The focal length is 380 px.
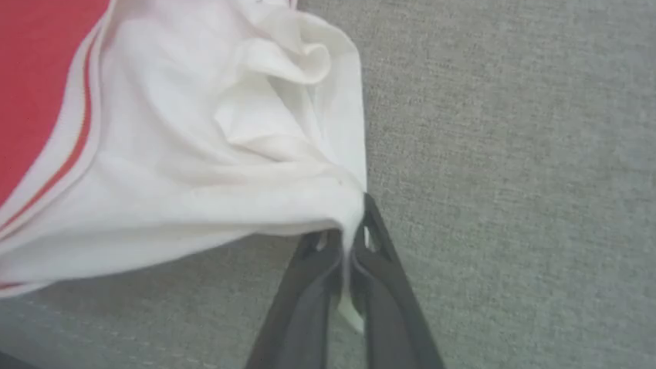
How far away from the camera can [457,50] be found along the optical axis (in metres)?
0.150

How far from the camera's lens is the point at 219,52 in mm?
132

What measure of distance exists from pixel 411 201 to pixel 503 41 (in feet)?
0.253

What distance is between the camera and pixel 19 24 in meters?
0.157

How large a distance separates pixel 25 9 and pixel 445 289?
8.02 inches

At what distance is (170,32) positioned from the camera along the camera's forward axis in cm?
13.3

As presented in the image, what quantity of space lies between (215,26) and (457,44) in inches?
3.71

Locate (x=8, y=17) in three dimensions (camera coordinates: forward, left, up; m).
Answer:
(0.158, 0.139, 0.073)

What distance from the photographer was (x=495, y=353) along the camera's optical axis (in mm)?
124

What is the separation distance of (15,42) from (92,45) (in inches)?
2.03

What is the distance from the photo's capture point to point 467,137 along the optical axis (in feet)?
0.456

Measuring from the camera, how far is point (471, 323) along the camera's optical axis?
123 millimetres

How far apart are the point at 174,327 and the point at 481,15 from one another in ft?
0.564

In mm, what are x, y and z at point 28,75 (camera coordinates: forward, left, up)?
(150, 122, 44)

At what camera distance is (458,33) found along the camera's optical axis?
0.151m

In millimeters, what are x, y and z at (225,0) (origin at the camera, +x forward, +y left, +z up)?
(138, 38, 69)

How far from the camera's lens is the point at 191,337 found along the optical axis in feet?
0.468
